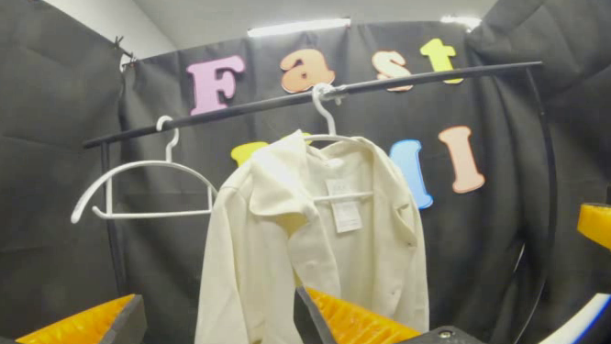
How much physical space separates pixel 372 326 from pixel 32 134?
106.0 cm

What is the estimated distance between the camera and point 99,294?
80.3 cm

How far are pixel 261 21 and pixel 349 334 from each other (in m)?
2.670

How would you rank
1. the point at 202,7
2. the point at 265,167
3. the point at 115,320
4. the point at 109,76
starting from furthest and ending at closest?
1. the point at 202,7
2. the point at 109,76
3. the point at 265,167
4. the point at 115,320

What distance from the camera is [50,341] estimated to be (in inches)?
2.52

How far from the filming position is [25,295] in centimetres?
50.3

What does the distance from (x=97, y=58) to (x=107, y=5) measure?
0.627 meters

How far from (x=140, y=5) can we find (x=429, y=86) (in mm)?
2150

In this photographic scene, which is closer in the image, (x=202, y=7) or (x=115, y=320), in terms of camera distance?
(x=115, y=320)

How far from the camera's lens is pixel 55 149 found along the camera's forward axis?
2.420 feet

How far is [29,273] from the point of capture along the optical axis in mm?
544

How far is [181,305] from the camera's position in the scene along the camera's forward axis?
92.2 centimetres

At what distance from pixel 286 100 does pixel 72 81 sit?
100.7 cm

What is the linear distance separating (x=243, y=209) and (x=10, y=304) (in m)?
0.848

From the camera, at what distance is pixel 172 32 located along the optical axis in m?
2.099

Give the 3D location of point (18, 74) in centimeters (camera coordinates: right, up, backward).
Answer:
(-92.0, 36.2, -56.8)

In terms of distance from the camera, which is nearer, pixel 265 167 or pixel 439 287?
pixel 265 167

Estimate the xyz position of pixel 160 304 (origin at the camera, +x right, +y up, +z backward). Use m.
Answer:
(-0.507, -0.597, -0.924)

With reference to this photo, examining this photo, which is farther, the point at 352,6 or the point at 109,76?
the point at 352,6

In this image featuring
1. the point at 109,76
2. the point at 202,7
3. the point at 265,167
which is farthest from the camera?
the point at 202,7

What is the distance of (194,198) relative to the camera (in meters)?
1.053

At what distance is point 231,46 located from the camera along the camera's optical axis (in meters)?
1.303

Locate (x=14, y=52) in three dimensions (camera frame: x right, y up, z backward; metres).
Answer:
(-0.945, 0.457, -0.536)
